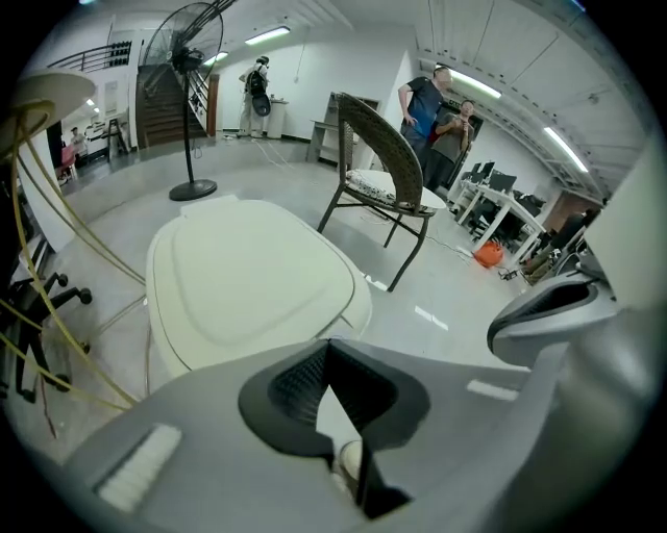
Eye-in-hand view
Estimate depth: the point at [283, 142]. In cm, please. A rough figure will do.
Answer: 205
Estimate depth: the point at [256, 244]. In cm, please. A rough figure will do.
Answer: 17
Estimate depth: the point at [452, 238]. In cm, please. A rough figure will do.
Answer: 152
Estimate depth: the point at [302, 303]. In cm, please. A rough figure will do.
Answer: 13
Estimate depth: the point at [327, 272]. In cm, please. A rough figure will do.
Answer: 16
